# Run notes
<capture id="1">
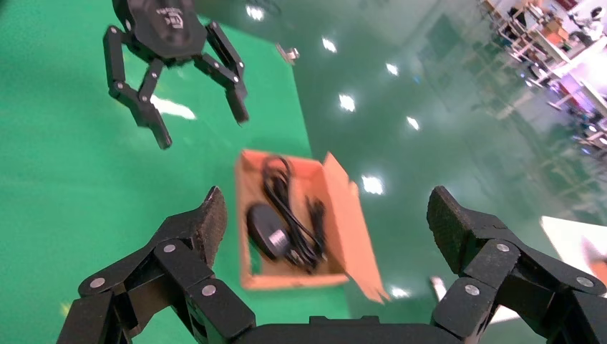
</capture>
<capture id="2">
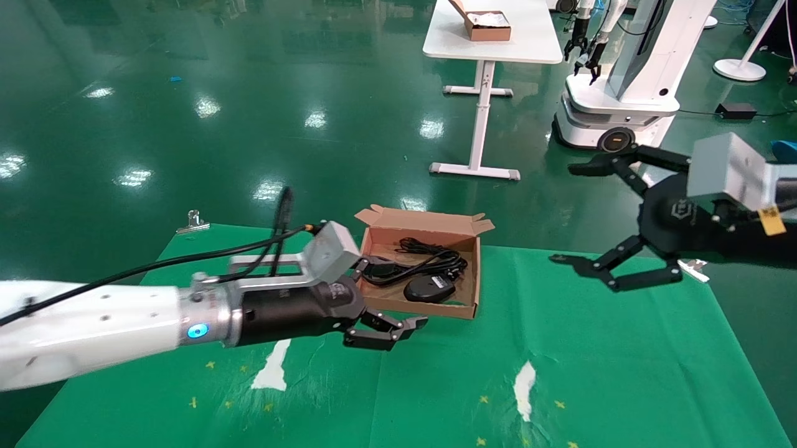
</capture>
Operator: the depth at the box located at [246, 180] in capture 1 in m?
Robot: 0.619m
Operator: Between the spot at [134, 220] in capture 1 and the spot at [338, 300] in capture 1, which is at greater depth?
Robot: The spot at [338, 300] in capture 1
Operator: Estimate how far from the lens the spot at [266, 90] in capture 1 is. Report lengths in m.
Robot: 0.809m
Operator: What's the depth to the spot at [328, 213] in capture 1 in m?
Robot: 0.662m
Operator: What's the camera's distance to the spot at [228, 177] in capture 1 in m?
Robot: 0.606m
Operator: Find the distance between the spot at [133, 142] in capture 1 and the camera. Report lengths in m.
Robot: 0.545m
